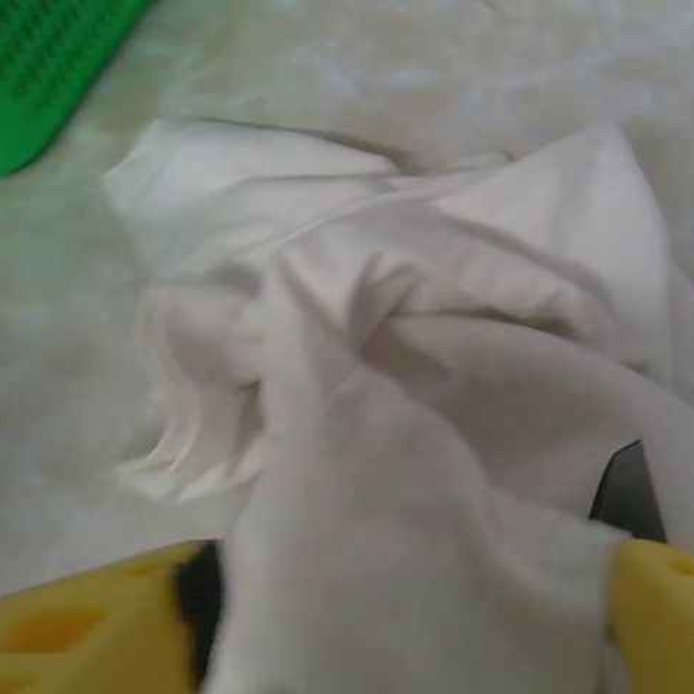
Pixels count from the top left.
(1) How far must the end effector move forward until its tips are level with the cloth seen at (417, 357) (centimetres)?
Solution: 7.3 cm
